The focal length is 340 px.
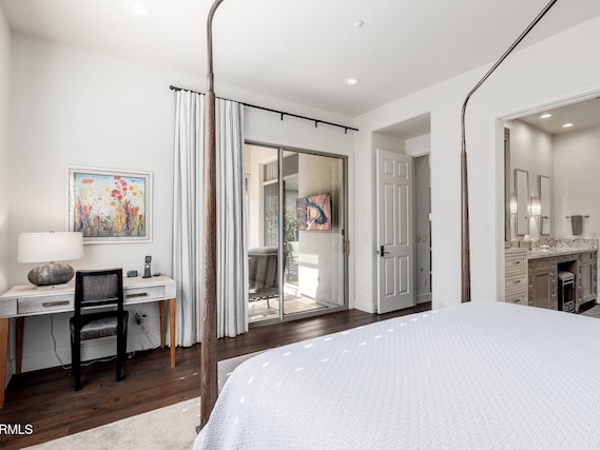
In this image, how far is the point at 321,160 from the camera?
468 centimetres

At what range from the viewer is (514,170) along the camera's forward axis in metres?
4.74

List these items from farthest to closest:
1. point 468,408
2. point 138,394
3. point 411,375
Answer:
1. point 138,394
2. point 411,375
3. point 468,408

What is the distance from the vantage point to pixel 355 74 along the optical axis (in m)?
3.56

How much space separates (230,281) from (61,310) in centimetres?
156

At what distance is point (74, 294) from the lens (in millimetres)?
2487

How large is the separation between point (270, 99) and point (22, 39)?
237 cm

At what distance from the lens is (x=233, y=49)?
3.04 m

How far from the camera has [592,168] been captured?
5.22m

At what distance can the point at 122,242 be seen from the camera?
125 inches

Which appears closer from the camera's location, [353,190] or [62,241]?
[62,241]

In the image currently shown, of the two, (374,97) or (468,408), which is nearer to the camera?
(468,408)

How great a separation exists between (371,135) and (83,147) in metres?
3.39

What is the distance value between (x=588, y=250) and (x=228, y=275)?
16.9 feet

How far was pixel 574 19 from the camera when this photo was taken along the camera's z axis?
2.68 meters

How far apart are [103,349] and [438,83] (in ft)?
14.3

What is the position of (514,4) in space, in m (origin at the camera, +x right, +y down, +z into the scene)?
(1.54, -1.59, 2.47)

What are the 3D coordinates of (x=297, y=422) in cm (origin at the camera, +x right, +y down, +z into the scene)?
(-1, 49, 85)

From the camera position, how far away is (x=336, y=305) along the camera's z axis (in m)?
4.79

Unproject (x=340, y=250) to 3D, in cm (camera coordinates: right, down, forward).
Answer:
(57, 36, 485)

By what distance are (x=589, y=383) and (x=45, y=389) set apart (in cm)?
316

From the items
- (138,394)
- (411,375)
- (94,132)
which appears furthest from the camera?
(94,132)

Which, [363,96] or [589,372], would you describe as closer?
[589,372]
